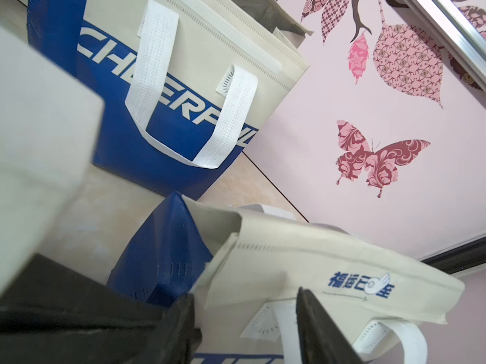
1. How far past the fingertips, in the pointing direction, is the white handle at pixel (158, 26) (cm)?
About 16.8 cm
2. In which direction and by how much should the end effector translate sideways to align with the white handle at pixel (158, 26) (cm)?
7.5 cm to the left
3. Is the bag at pixel (191, 85) on the gripper's right or left side?
Left
4. Advance the TCP 10 cm along its approach direction: would it remain short of the bag at pixel (191, 85)?
Yes
